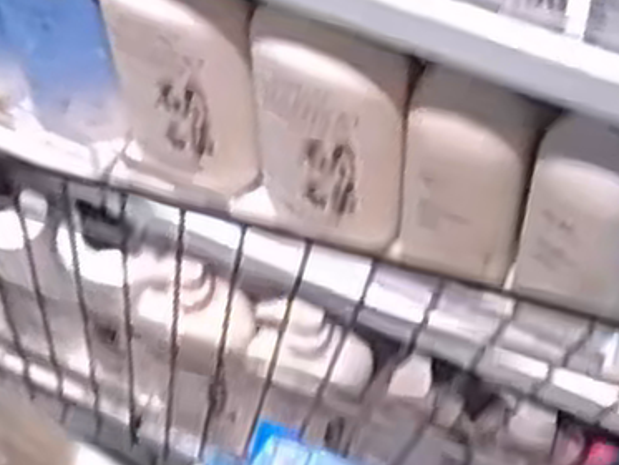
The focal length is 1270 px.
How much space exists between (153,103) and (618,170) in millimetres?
313

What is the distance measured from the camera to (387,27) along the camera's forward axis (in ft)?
2.099

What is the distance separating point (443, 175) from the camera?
76.2cm

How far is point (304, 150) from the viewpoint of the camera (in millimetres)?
798

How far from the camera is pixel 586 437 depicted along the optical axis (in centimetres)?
89.4

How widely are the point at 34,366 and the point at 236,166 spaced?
18.8 centimetres

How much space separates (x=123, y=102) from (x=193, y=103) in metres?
0.084

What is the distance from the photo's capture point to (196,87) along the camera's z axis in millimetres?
801

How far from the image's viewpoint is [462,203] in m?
0.771

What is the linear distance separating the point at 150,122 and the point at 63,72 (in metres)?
0.073

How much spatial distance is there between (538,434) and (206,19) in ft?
1.258

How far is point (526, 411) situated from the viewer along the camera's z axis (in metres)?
0.906

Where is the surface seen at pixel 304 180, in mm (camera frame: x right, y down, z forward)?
(-3, -34, 819)

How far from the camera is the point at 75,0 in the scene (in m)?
0.806

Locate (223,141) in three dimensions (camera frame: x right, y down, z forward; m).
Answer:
(-0.057, -0.060, 0.836)

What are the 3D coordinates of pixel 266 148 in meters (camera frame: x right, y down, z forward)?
(-0.028, -0.054, 0.818)

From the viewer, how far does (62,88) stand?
913mm

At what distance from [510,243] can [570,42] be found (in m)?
0.192
